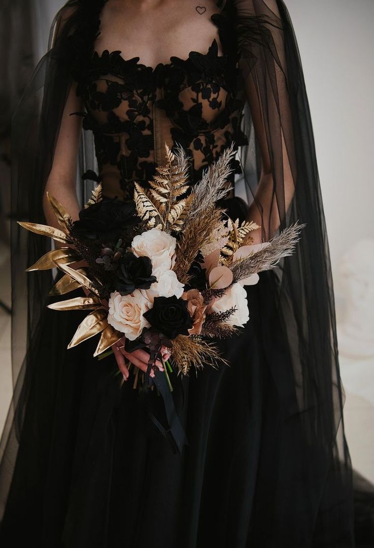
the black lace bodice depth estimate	1.47 meters
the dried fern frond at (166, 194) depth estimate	1.21 meters
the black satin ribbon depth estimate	1.26 meters
